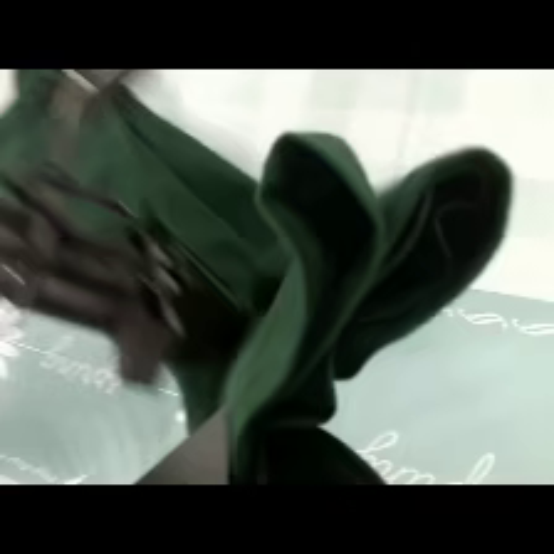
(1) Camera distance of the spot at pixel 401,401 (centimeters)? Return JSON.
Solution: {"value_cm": 41.4}
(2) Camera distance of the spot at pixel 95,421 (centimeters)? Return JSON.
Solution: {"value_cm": 53.2}
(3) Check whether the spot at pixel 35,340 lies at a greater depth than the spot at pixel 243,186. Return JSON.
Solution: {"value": true}
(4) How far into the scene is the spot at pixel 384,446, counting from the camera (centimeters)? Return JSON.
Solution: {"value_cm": 41.6}
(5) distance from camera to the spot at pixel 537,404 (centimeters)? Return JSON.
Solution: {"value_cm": 37.5}
